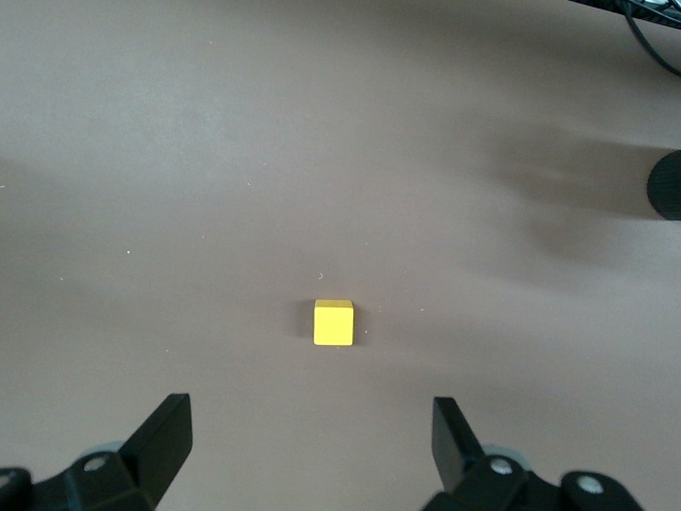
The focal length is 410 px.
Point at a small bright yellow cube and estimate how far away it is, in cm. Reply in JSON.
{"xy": [334, 314], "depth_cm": 52.4}
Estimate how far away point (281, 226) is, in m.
0.563
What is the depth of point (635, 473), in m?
0.601
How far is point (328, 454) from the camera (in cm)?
59.9
